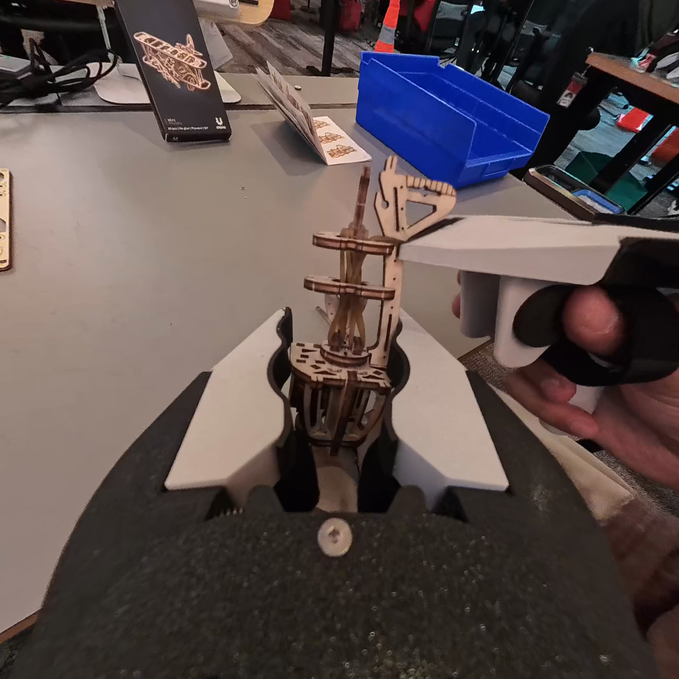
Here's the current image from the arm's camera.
Farther one, the point at [282, 494] or the point at [490, 80]?
=> the point at [490, 80]
Give me the range from the camera to the point at [13, 563].
=> The point at [13, 563] sits about 15.4 centimetres away.
i need the depth for the point at [657, 361]
=> It's about 10.2 centimetres away.
Compute the depth difference, the point at [494, 134] minus the point at [27, 423].
=> Looks like 36.7 centimetres.
